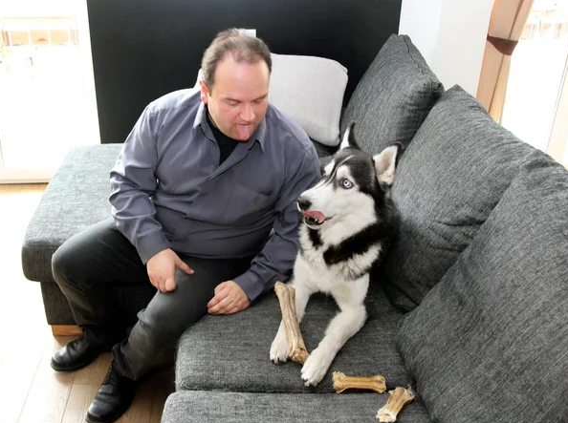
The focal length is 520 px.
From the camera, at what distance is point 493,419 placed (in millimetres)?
1111

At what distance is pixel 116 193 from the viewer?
183 centimetres

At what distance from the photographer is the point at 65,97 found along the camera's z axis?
11.1ft

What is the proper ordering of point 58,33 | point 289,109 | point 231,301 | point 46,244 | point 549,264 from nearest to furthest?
point 549,264 < point 231,301 < point 46,244 < point 289,109 < point 58,33

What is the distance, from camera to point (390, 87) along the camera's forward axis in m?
2.19

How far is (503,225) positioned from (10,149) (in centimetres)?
322

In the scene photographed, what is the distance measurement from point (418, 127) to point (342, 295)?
738mm

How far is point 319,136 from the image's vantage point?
2606 millimetres

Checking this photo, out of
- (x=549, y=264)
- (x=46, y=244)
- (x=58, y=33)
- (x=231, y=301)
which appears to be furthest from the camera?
(x=58, y=33)

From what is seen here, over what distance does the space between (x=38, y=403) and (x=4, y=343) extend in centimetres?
42

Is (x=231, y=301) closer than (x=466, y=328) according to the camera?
No

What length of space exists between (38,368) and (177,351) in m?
0.80

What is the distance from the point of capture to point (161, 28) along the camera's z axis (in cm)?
301

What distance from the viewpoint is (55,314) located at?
214 centimetres

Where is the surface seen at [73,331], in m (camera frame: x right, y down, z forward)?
(-0.89, 0.51, 2.21)

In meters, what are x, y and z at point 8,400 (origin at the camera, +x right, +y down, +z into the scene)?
(-0.99, 0.68, 1.89)

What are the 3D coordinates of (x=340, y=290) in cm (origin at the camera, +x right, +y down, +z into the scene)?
(18, 25, 168)

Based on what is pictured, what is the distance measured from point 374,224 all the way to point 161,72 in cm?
200

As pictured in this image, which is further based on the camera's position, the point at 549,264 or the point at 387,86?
the point at 387,86

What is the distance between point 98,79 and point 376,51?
5.45 feet

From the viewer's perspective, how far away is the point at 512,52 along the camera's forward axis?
9.24ft

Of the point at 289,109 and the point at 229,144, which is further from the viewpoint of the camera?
the point at 289,109

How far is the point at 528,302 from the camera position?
111cm
